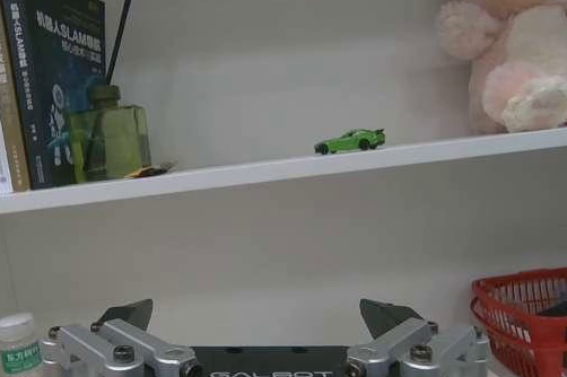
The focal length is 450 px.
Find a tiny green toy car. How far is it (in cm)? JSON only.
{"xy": [359, 138], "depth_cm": 50.4}
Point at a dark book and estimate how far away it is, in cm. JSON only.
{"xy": [55, 19], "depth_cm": 53.8}
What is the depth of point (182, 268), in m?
0.702
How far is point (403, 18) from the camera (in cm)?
66.7
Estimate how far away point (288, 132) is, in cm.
68.2
